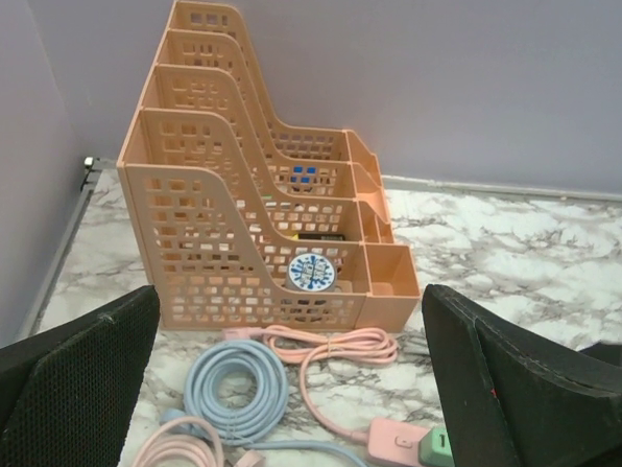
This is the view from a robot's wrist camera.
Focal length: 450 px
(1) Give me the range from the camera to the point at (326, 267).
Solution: Approx. 22.7 inches
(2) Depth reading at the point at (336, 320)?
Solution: Approx. 23.0 inches
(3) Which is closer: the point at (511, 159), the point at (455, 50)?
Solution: The point at (455, 50)
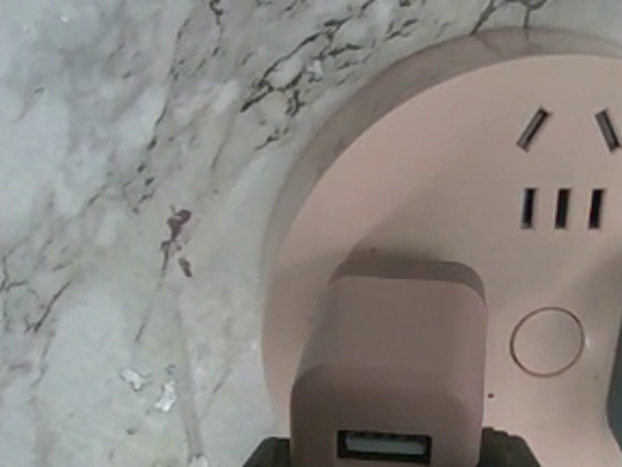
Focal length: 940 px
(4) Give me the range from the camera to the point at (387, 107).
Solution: Approx. 6.5 inches
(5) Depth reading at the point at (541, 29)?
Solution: Approx. 7.2 inches
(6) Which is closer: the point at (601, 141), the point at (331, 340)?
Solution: The point at (331, 340)
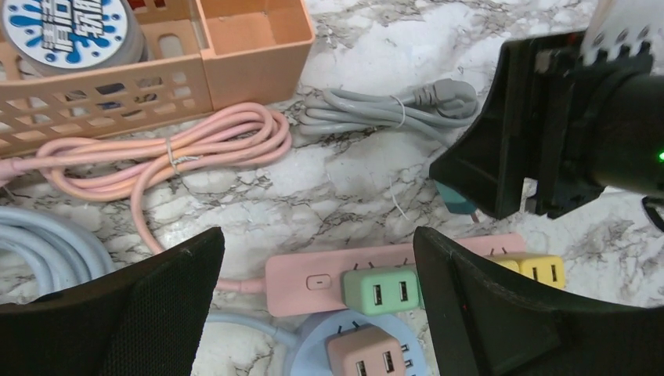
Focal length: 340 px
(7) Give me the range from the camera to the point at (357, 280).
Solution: Approx. 8.6 inches
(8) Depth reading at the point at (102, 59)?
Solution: Approx. 7.4 inches
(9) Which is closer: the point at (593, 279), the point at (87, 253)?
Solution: The point at (87, 253)
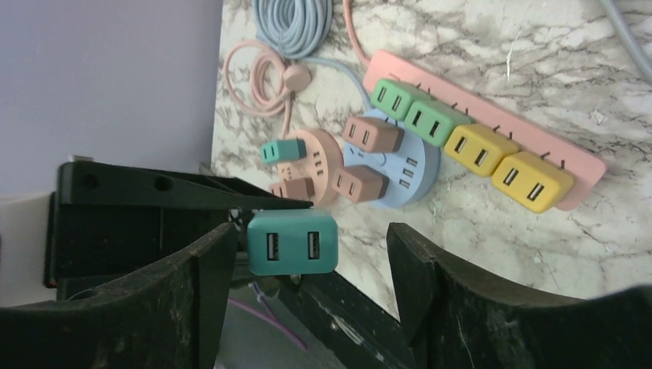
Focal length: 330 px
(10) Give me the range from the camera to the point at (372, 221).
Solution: Approx. 16.3 inches
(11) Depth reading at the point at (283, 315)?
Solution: Approx. 22.9 inches
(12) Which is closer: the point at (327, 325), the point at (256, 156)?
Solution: The point at (327, 325)
